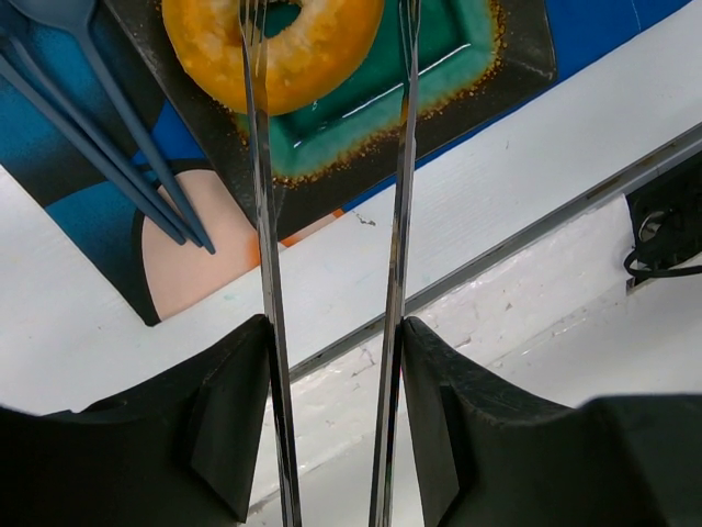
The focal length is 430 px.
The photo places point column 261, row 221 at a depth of 245 mm.
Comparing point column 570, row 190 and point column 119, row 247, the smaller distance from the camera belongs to point column 119, row 247.
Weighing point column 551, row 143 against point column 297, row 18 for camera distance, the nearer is point column 297, row 18.
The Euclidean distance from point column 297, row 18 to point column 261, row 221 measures 108 mm.
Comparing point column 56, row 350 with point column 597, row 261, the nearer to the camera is point column 56, row 350.
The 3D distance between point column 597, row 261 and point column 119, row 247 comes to 361 mm.
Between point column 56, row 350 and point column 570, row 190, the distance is 377 mm.
